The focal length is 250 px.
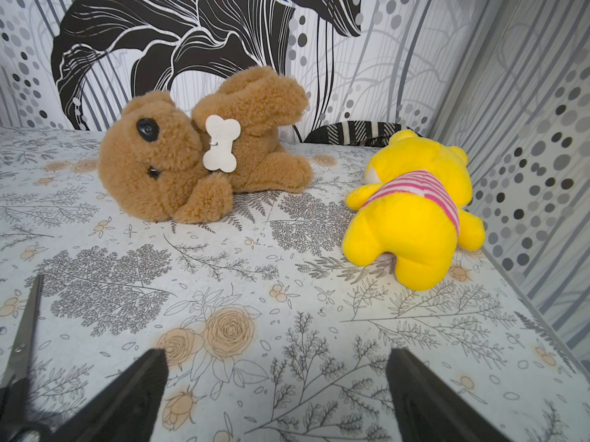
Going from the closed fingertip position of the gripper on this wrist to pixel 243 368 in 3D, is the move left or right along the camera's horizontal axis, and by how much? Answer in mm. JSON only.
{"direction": "left", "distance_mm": 30}

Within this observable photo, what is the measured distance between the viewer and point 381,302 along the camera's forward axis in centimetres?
23.0

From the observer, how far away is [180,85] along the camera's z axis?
0.406 metres

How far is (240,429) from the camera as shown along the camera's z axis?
15.0 centimetres

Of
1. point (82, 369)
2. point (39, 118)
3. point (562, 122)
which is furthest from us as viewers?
point (39, 118)

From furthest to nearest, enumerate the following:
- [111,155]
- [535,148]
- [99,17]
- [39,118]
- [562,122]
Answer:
1. [39,118]
2. [99,17]
3. [535,148]
4. [562,122]
5. [111,155]

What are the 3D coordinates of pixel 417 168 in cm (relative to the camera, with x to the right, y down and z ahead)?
(12.6, -5.1, 26.9)

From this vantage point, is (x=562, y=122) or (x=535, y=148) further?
(x=535, y=148)

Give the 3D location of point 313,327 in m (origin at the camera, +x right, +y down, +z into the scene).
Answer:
(0.014, 0.081, 0.204)

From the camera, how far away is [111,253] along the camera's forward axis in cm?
23.2

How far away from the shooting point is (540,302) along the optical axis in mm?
302

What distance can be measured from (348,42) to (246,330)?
1.343 feet

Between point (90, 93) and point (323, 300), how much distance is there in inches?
19.64

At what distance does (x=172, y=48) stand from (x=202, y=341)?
0.409 metres

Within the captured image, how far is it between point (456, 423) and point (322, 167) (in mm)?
357

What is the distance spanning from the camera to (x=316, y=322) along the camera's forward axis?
0.207m

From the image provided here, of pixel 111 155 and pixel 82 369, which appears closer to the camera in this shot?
pixel 82 369

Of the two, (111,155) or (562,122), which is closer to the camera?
(111,155)

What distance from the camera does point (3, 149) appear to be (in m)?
0.343

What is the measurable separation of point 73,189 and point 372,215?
36.0 cm

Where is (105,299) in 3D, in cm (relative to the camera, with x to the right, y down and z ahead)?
(-16.0, 6.2, 19.8)

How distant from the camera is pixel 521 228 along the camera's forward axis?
0.328m

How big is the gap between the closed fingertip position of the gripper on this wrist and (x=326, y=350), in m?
0.110

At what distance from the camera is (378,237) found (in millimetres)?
234

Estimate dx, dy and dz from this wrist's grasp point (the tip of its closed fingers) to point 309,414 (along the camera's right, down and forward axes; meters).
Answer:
(0.015, 0.066, 0.066)

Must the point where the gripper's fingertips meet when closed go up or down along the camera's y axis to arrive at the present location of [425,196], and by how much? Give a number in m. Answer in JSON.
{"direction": "up", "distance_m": 0.070}

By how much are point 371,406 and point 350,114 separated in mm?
407
